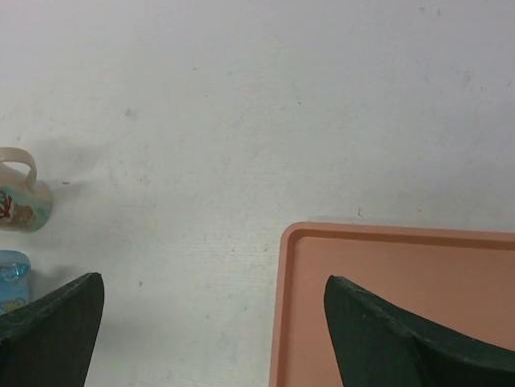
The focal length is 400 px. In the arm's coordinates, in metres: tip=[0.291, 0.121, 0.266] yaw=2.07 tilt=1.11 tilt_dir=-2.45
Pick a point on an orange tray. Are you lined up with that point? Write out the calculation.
Orange tray: at (474, 282)
Going straight down, the gripper lands at: (312, 302)
Offset right in the image: about 0.137 m
Offset up in the image: about 0.015 m
Image right, in the arm's axes = (cos(yaw), sin(yaw)) = (cos(2.07), sin(2.07)) = (-0.479, 0.878)
Image up, in the arm's axes = (-sin(yaw), cos(yaw)) = (-0.878, -0.479)
Move = offset right * image right + offset up * image up = 0.137 * (-0.479, 0.878) + 0.015 * (-0.878, -0.479) = (-0.079, 0.113) m
Goal = tip + move = (0.291, 0.121) + (-0.079, 0.113) = (0.212, 0.234) m
Distance to move = sqrt((-0.079)^2 + 0.113^2) = 0.138 m
Lined up (within 0.02 m)? 0.138 >= 0.02, so no
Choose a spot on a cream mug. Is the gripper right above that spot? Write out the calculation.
Cream mug: at (6, 202)
Going straight down, the gripper lands at: (312, 302)
Offset right in the image: about -0.340 m
Offset up in the image: about 0.117 m
Image right, in the arm's axes = (cos(yaw), sin(yaw)) = (cos(2.07), sin(2.07)) = (-0.479, 0.878)
Image up, in the arm's axes = (-sin(yaw), cos(yaw)) = (-0.878, -0.479)
Move = offset right * image right + offset up * image up = -0.340 * (-0.479, 0.878) + 0.117 * (-0.878, -0.479) = (0.060, -0.355) m
Goal = tip + move = (0.291, 0.121) + (0.060, -0.355) = (0.351, -0.234) m
Distance to move = sqrt(0.060^2 + (-0.355)^2) = 0.360 m
Lined up (within 0.02 m)? 0.360 >= 0.02, so no
